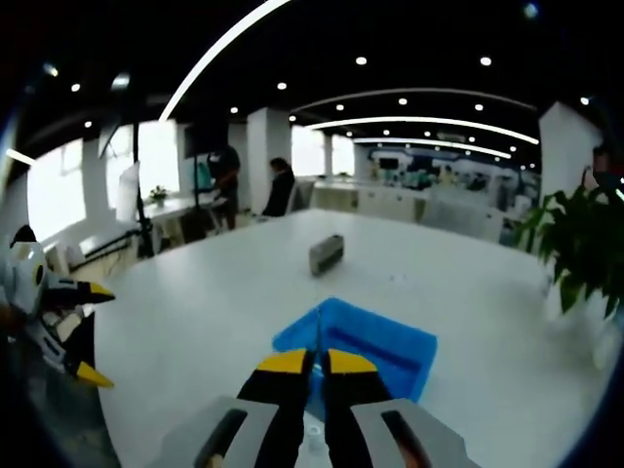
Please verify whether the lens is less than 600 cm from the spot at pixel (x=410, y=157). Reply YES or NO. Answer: YES
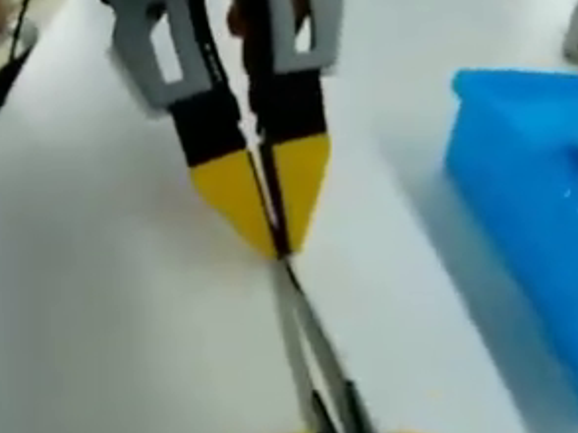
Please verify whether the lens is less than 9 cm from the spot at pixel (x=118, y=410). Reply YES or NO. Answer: NO
